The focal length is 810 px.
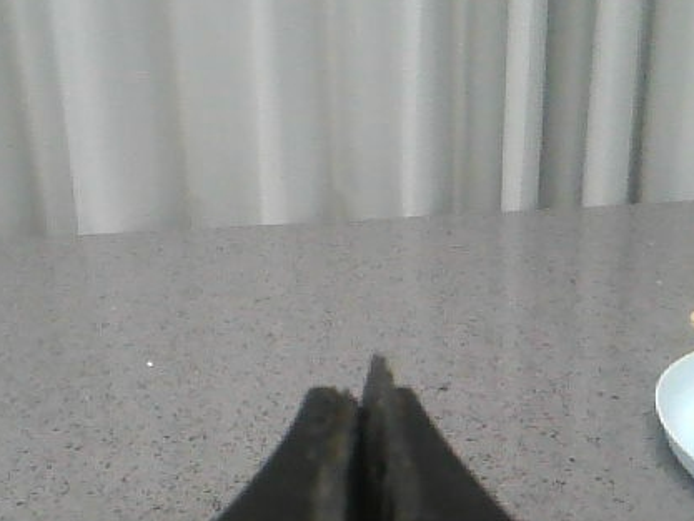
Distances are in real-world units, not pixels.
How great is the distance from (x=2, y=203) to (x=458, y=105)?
0.446 metres

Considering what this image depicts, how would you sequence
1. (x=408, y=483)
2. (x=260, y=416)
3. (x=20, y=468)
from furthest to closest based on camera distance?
(x=260, y=416), (x=20, y=468), (x=408, y=483)

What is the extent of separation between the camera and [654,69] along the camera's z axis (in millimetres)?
805

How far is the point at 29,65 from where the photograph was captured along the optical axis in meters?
0.753

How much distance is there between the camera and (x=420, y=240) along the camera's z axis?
2.433ft

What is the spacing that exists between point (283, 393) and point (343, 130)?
1.249 ft

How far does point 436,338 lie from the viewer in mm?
544

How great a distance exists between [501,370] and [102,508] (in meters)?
0.243

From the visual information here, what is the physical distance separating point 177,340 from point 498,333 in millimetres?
219

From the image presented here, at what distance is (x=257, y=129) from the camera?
775 mm

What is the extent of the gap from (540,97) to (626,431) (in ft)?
1.415

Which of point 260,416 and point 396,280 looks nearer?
point 260,416

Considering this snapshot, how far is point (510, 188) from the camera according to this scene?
32.09 inches

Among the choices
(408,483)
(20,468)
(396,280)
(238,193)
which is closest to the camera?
(408,483)

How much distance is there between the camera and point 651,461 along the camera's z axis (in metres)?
0.407

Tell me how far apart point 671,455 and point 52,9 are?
0.613m

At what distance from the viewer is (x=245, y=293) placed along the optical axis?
2.075 ft

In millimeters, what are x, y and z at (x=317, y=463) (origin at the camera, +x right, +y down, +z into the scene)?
(-3, 23, 94)

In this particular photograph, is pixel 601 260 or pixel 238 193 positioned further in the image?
pixel 238 193

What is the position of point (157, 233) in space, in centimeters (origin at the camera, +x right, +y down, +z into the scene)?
(-18.1, -2.5, 78.4)

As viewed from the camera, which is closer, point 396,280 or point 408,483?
point 408,483

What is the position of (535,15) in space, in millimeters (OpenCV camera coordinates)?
(173, -225, 750)

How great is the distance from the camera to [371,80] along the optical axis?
2.557ft
